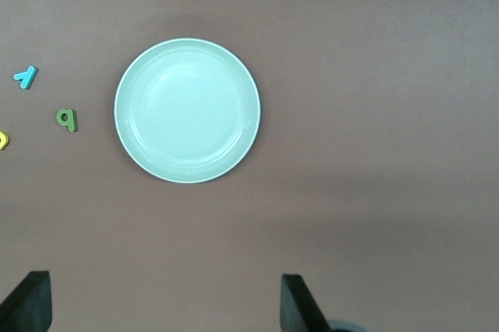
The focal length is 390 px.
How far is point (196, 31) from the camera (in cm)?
54.6
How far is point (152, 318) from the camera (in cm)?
61.0
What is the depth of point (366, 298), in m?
0.597
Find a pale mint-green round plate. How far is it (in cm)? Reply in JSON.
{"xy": [187, 105], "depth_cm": 55.6}
